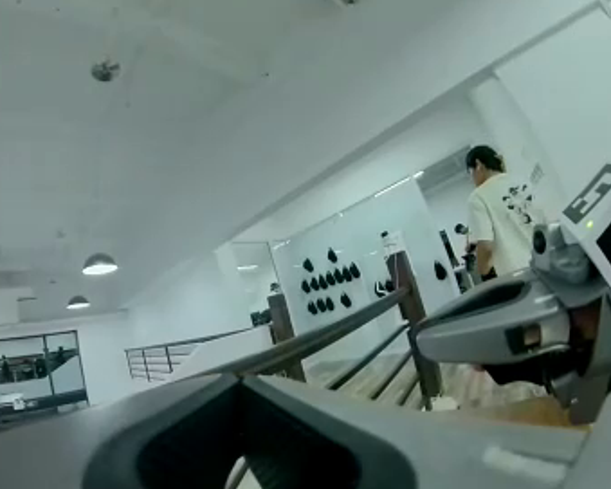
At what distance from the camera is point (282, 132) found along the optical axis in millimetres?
2572

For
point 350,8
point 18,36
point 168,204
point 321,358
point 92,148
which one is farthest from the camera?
point 321,358

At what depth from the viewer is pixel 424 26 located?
1.790 metres

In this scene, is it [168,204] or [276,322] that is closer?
[276,322]

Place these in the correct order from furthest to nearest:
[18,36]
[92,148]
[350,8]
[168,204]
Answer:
[168,204] → [92,148] → [350,8] → [18,36]

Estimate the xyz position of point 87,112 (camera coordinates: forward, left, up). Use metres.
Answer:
(1.997, 2.119, 1.368)

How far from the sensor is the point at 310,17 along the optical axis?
229.7 cm

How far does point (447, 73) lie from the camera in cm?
176.7

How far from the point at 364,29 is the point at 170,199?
317.7 cm

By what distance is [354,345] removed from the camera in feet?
13.370

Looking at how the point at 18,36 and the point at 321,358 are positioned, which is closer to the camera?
the point at 18,36

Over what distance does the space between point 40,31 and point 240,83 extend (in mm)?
2037

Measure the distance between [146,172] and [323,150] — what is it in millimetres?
2480

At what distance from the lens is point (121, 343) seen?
484.4 centimetres

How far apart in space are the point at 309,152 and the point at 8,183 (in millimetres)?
3544

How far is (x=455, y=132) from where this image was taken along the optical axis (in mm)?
3391

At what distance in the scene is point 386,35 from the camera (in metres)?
1.966

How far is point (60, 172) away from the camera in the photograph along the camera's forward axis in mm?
2368

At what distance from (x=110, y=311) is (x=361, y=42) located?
642.7 centimetres

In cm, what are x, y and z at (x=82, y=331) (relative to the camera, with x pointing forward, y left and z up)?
(435.0, 460.8, -191.1)

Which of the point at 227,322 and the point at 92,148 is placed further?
the point at 227,322

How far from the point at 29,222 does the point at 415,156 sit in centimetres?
568.7

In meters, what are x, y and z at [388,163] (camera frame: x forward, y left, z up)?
(3.895, -1.215, 1.149)
